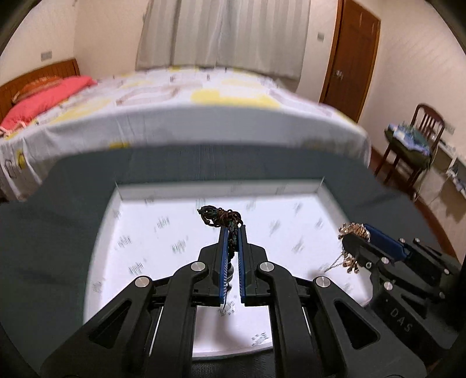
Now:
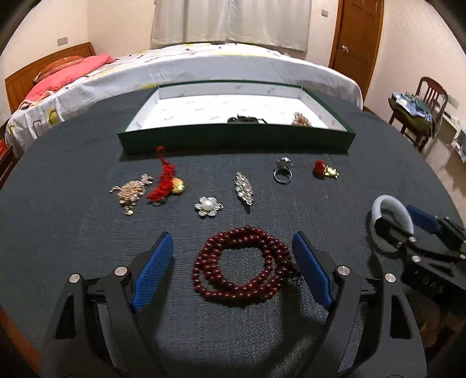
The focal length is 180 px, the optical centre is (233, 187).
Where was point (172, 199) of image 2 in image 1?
out of view
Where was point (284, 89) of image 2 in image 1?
[298, 184]
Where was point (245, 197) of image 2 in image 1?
out of view
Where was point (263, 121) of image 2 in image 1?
hidden
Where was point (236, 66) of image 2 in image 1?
[229, 122]
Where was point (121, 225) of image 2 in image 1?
out of view
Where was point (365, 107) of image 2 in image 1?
hidden
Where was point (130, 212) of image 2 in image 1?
out of view
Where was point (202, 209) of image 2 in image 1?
out of view
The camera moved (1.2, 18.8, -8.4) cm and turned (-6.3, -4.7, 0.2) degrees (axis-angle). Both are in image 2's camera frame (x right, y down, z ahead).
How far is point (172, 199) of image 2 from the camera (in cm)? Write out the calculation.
Match in image 1: out of view, so can't triangulate
Estimated depth: about 16.3 cm
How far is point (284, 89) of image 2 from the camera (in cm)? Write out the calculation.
Match in image 1: (298, 184)
Lens distortion: too large to triangulate
Estimated depth: about 35.2 cm
